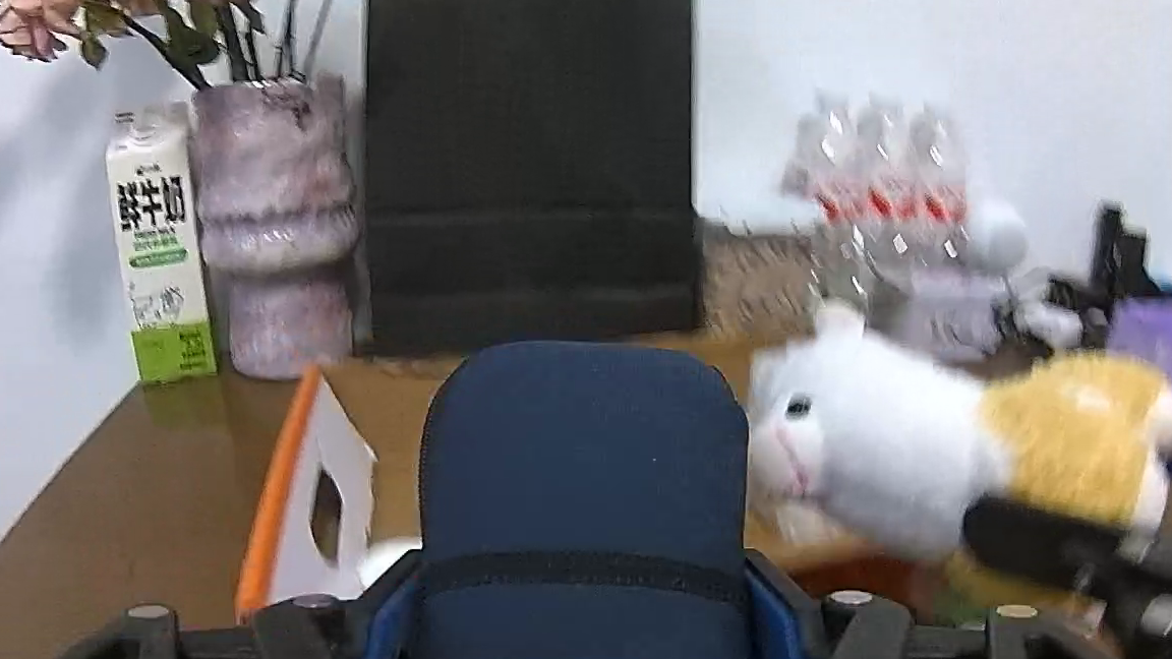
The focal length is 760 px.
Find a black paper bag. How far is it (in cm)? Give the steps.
Location: (536, 145)
Edge pixels: (361, 155), (693, 145)
Apparent span = √((693 − 361)² + (155 − 145)²) = 332 px
Actual span ≈ 25.4 cm
Distance from the camera = focal length × actual span ÷ apparent span = 760 × 25.4 ÷ 332 = 58.1 cm
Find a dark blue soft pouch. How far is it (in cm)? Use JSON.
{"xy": [582, 512], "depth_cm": 12.5}
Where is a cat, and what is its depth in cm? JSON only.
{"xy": [928, 461], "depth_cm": 16.7}
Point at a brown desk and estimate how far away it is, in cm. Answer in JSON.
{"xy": [114, 501], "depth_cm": 41.0}
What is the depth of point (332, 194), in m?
0.558
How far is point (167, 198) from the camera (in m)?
0.544
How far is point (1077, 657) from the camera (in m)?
0.077
